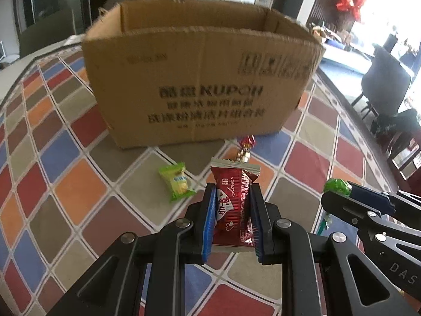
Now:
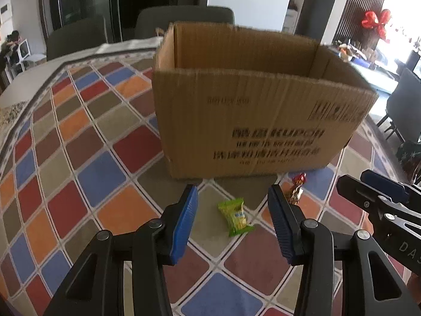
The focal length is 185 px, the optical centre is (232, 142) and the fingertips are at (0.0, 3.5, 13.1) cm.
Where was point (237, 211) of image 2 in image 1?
[177, 175]
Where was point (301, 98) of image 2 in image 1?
[222, 50]
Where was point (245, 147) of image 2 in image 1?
[177, 108]
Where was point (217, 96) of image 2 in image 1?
[136, 56]
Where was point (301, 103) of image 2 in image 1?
[223, 55]
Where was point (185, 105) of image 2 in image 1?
[110, 68]
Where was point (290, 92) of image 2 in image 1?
[208, 44]
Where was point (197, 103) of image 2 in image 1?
[119, 65]
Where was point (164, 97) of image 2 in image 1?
[92, 65]
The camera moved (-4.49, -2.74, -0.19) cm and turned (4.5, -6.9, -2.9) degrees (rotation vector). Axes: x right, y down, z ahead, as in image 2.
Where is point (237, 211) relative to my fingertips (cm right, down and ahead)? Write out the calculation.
Match in image 1: (177, 175)
Lens distortion: too large to triangulate
Estimated depth: about 19.8 cm
Right of the camera: about 0.6 cm
Down from the camera: about 7.8 cm
Offset = (right, down, depth) - fingertips = (0.6, 7.8, 19.8) - (0.0, 3.5, 13.1) = (0.6, 4.3, 6.7) cm
Is that point where the fingertips would close? no
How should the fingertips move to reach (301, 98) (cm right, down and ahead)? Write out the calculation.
Match in image 1: (222, 50)
Lens distortion: too large to triangulate
Estimated depth: about 14.3 cm
Right of the camera: about 5.8 cm
Down from the camera: about -3.6 cm
Offset = (right, down, depth) - fingertips = (5.8, -3.6, 14.3) - (0.0, 3.5, 13.1) = (5.8, -7.1, 1.2) cm
Is that point where the fingertips would close? no
